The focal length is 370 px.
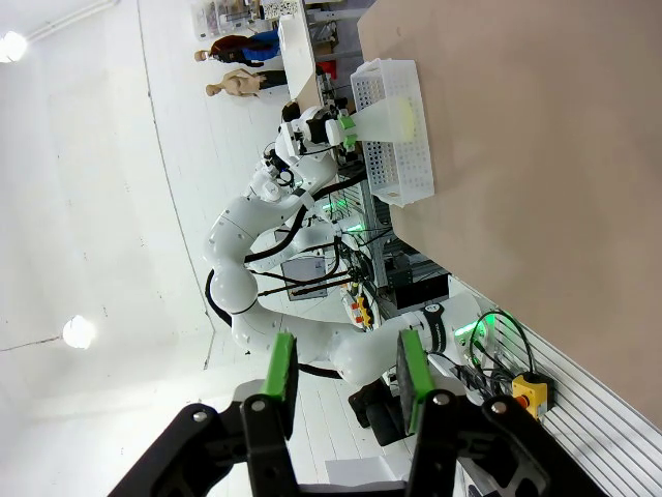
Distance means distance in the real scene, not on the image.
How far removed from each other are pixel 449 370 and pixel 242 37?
3.623 m

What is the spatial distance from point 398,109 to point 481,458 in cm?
64.8

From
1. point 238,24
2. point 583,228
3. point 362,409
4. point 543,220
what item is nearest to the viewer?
point 583,228

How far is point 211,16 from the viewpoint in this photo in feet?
10.836

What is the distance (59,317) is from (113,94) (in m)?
2.871

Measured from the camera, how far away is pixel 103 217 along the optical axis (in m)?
3.748

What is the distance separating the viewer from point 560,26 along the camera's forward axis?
29.0cm

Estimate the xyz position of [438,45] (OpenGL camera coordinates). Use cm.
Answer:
(17.1, 34.2, -53.8)

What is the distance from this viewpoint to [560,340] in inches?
16.76

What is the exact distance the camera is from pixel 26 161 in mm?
3269

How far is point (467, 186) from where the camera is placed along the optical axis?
1.940 feet

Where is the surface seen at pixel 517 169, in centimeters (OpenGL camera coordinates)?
(24.2, 11.0, -44.7)

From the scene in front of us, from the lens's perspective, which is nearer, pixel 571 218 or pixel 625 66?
pixel 625 66

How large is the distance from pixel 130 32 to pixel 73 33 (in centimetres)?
76.8

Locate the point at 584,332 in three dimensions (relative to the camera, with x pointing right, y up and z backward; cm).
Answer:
(30.4, -9.8, -37.6)

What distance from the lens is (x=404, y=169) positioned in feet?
2.261

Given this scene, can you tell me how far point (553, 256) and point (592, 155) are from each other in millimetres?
145

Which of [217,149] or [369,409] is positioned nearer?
[369,409]

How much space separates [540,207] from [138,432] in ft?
13.451

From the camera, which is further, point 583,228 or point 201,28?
point 201,28

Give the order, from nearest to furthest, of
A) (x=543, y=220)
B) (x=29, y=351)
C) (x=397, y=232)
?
(x=543, y=220)
(x=397, y=232)
(x=29, y=351)

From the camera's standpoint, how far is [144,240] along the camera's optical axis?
12.964 feet

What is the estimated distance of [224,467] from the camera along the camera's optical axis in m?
0.099
